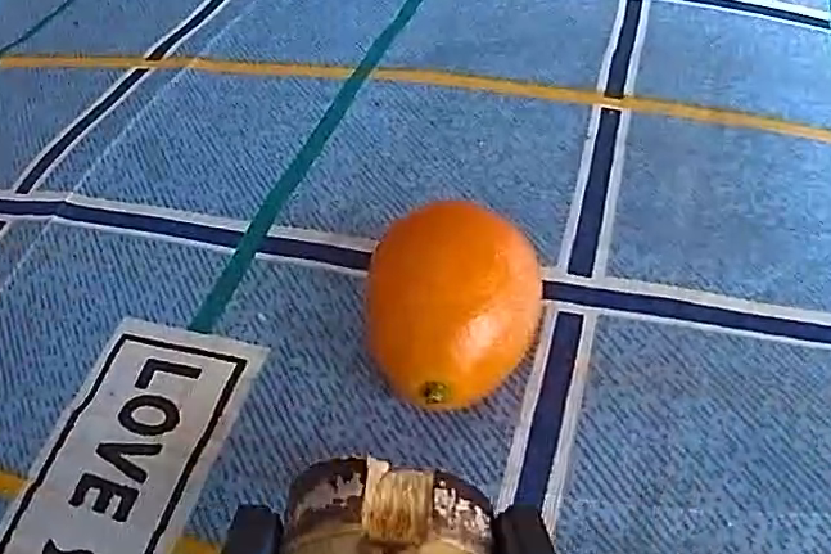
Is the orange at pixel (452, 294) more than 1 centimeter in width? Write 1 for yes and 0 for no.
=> 1
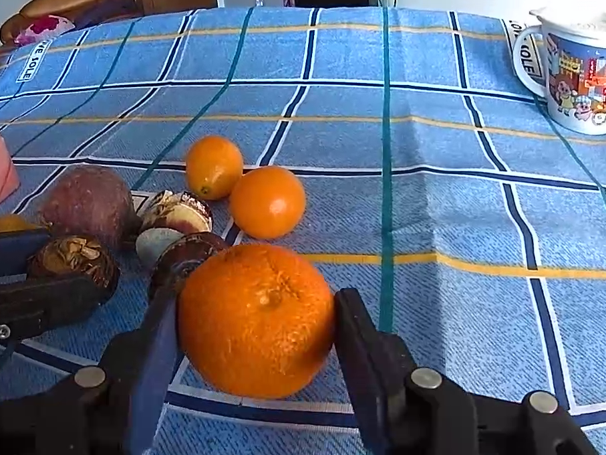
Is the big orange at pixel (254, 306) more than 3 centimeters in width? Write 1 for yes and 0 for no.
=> 1
